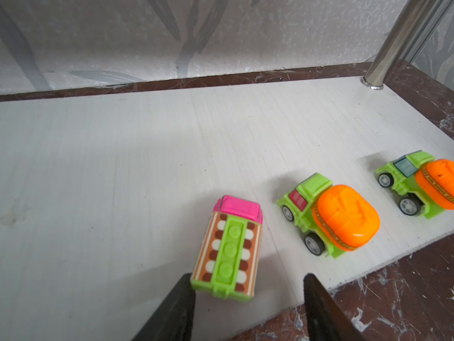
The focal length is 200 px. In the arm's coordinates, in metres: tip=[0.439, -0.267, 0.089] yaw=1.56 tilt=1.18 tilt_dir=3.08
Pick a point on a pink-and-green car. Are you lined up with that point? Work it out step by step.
Pink-and-green car: at (227, 251)
Where the gripper would land if lowered vertically: (250, 287)
Error right in the image ≈ -0.012 m
Error up in the image ≈ 0.008 m
Image right, in the arm's axes = (cos(yaw), sin(yaw)) = (cos(1.56), sin(1.56)) = (0.011, 1.000)
Image up, in the arm's axes = (-sin(yaw), cos(yaw)) = (-1.000, 0.011)
Move = error right × image right + error up × image up = -0.012 × (0.011, 1.000) + 0.008 × (-1.000, 0.011) = (-0.008, -0.012) m
Goal = tip + move = (0.439, -0.267) + (-0.008, -0.012) = (0.431, -0.279) m
Distance to move = √((-0.008)² + (-0.012)²) = 0.014 m
Lined up (within 0.02 m)? 0.014 < 0.02, so yes
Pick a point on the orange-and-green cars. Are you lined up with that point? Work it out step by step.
Orange-and-green cars: at (333, 217)
Where the gripper would land if lowered vertically: (250, 287)
Error right in the image ≈ 0.039 m
Error up in the image ≈ 0.024 m
Image right, in the arm's axes = (cos(yaw), sin(yaw)) = (cos(1.56), sin(1.56)) = (0.011, 1.000)
Image up, in the arm's axes = (-sin(yaw), cos(yaw)) = (-1.000, 0.011)
Move = error right × image right + error up × image up = 0.039 × (0.011, 1.000) + 0.024 × (-1.000, 0.011) = (-0.024, 0.039) m
Goal = tip + move = (0.439, -0.267) + (-0.024, 0.039) = (0.415, -0.228) m
Distance to move = √((-0.024)² + 0.039²) = 0.046 m
Lined up (within 0.02 m)? 0.046 ≥ 0.02, so no
